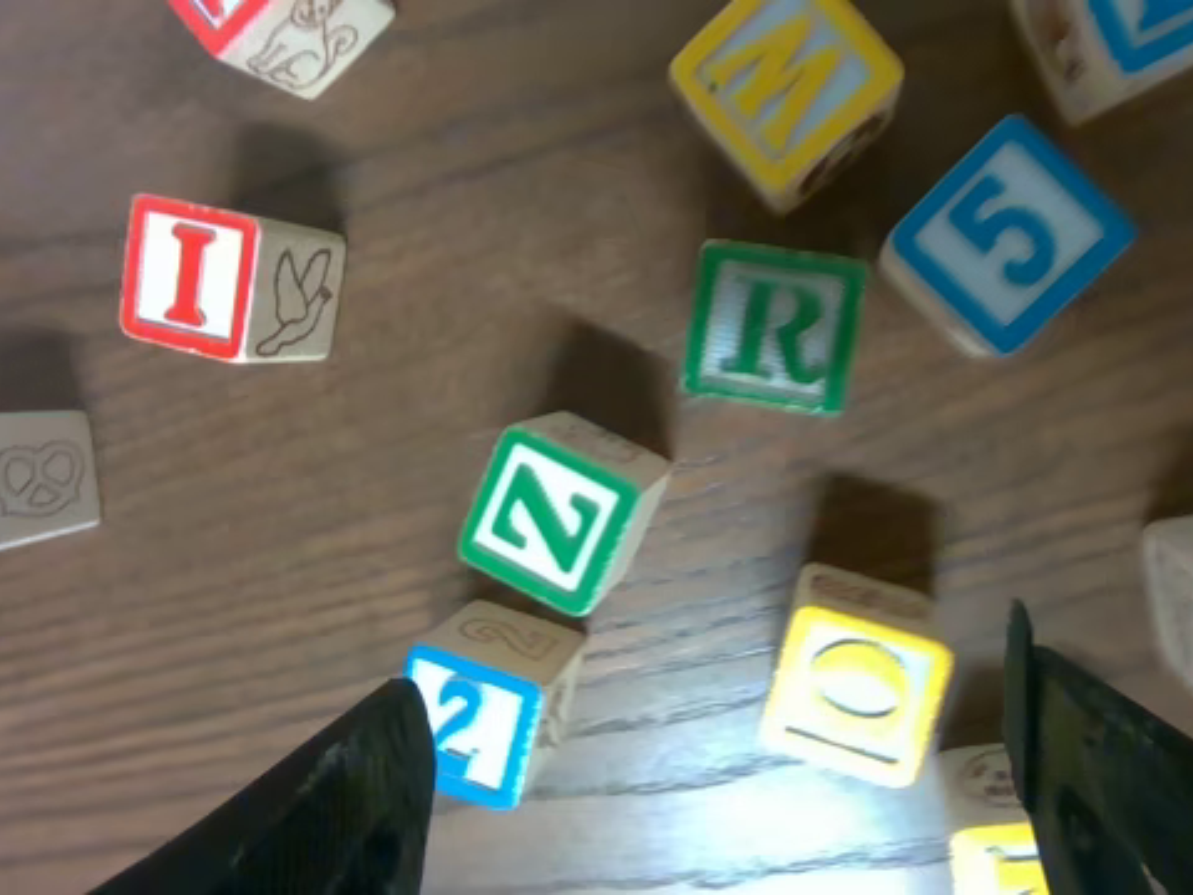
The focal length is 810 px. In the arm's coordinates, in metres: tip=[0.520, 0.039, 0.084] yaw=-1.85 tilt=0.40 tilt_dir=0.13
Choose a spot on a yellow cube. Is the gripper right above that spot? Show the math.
Yellow cube: at (863, 670)
Spot straight below the gripper: (763, 576)
Gap right in the image ≈ 0.022 m
Gap up in the image ≈ -0.010 m
Image right, in the arm's axes = (cos(yaw), sin(yaw)) = (cos(-1.85), sin(-1.85)) = (-0.276, -0.961)
Image up, in the arm's axes = (-sin(yaw), cos(yaw)) = (0.961, -0.276)
Move = gap right × image right + gap up × image up = 0.022 × (-0.276, -0.961) + (-0.010) × (0.961, -0.276) = (-0.016, -0.018) m
New position = tip + move = (0.520, 0.039) + (-0.016, -0.018) = (0.504, 0.021) m
Length of the move = √((-0.016)² + (-0.018)²) = 0.024 m
Lined up (within 0.02 m)? 0.024 ≥ 0.02, so no
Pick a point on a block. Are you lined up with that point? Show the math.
Block: at (1012, 234)
Spot straight below the gripper: (763, 576)
Gap right in the image ≈ 0.045 m
Gap up in the image ≈ 0.068 m
Image right, in the arm's axes = (cos(yaw), sin(yaw)) = (cos(-1.85), sin(-1.85)) = (-0.276, -0.961)
Image up, in the arm's axes = (-sin(yaw), cos(yaw)) = (0.961, -0.276)
Move = gap right × image right + gap up × image up = 0.045 × (-0.276, -0.961) + 0.068 × (0.961, -0.276) = (0.053, -0.062) m
New position = tip + move = (0.520, 0.039) + (0.053, -0.062) = (0.573, -0.023) m
Length of the move = √(0.053² + (-0.062)²) = 0.082 m
Lined up (within 0.02 m)? 0.082 ≥ 0.02, so no
